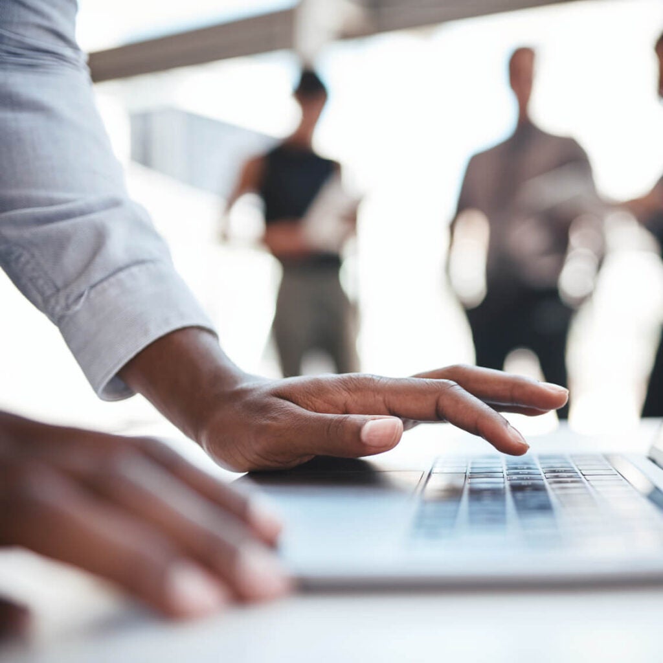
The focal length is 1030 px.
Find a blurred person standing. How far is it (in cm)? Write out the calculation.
Position in the image: (531, 236)
Opposite edges: (531, 50), (560, 414)
Apparent span = √((560 - 531)² + (414 - 50)²) = 365 px
Physical span ≈ 112.0 cm
Depth = focal length × physical span / apparent span = 1030 × 112.0 / 365 = 316.1 cm
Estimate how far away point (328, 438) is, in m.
1.391
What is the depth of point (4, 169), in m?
1.502
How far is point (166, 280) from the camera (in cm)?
149.8
